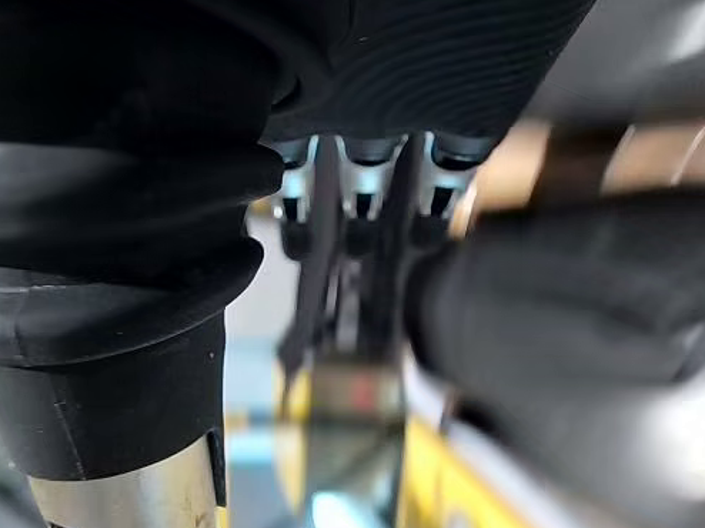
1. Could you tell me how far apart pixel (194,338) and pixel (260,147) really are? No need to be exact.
0.03 meters
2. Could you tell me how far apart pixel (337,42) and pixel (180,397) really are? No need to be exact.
0.07 meters
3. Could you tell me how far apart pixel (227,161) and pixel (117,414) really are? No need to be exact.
0.05 meters
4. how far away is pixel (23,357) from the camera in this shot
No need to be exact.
0.06 meters
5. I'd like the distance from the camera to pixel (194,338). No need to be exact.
0.07 meters
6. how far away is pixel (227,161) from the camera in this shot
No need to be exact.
0.06 meters
